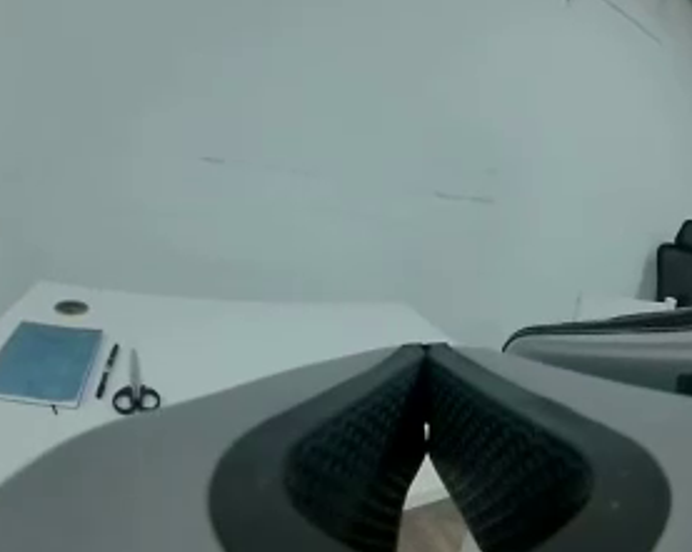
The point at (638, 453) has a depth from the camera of 5.2 cm.
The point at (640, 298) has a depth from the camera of 179.5 cm.
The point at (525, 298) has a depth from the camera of 147.4 cm.
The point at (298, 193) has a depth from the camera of 108.2 cm.
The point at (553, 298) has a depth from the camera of 153.1 cm.
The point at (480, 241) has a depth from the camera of 131.9 cm.
